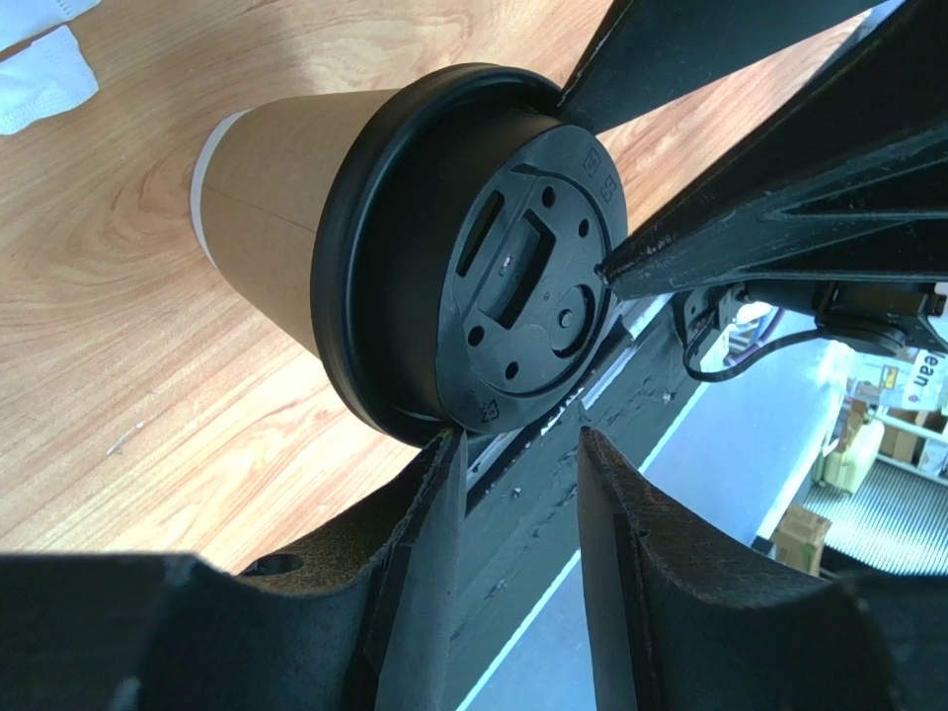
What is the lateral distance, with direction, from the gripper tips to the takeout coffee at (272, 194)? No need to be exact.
Left by 6 centimetres.

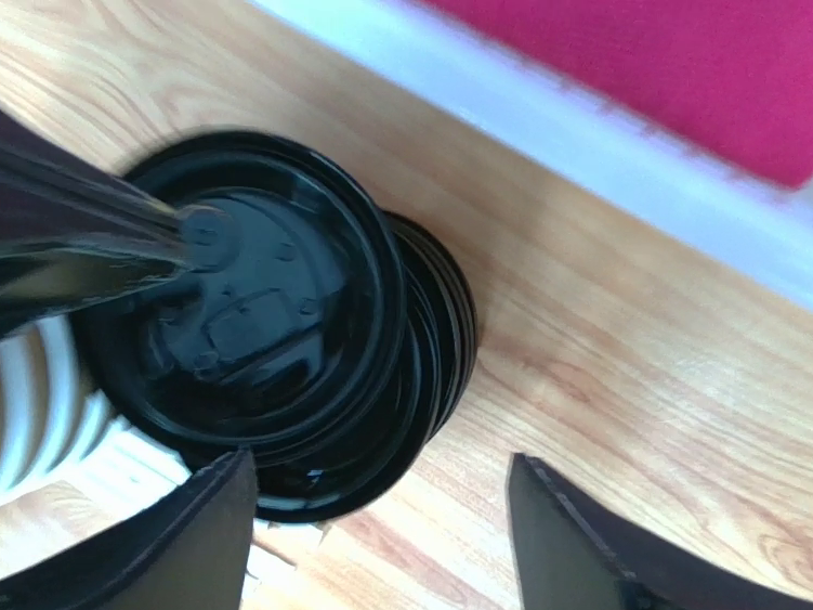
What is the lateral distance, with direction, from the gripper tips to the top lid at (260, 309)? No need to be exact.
Left by 3 centimetres.

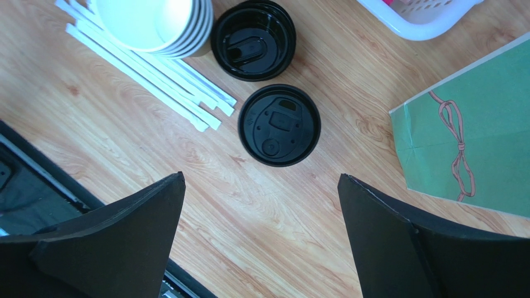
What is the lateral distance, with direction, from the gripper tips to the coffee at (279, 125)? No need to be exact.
Right by 2 centimetres.

